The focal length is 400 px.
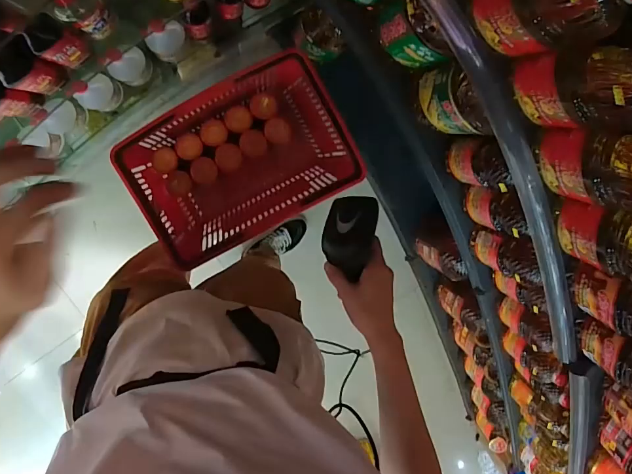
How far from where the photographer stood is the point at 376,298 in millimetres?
512

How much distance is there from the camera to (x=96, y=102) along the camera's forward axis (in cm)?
80.9

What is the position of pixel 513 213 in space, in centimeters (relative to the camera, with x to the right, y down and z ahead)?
(43.0, -6.5, 79.4)

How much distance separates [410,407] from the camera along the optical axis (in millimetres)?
488

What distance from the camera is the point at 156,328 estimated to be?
1.498 ft

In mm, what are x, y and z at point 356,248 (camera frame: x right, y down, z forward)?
(54, 14, 528)

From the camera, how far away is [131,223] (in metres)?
1.547

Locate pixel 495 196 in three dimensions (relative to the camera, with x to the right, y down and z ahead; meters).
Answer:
(0.415, -0.103, 0.853)

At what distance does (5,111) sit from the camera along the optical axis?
48.1cm

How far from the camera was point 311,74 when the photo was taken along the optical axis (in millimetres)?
821

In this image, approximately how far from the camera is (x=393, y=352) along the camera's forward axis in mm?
500

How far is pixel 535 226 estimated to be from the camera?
622mm
